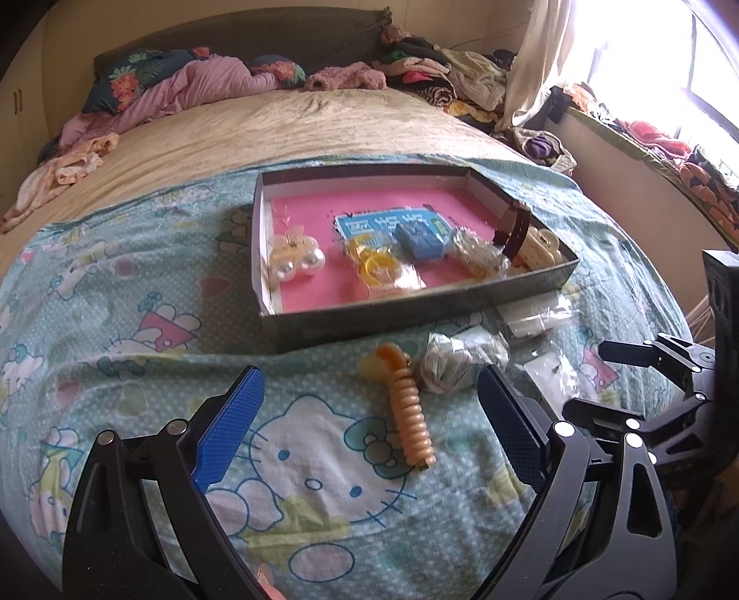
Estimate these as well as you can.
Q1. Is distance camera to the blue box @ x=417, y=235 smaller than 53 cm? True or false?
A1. true

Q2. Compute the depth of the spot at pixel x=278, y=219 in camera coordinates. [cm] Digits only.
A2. 29.0

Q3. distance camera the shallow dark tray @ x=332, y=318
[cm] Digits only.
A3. 16.8

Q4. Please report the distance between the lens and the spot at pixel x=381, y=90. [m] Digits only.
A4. 1.172

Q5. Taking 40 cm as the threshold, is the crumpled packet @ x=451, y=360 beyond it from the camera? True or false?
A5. false

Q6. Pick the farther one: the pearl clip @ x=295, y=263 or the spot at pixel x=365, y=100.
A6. spot at pixel x=365, y=100

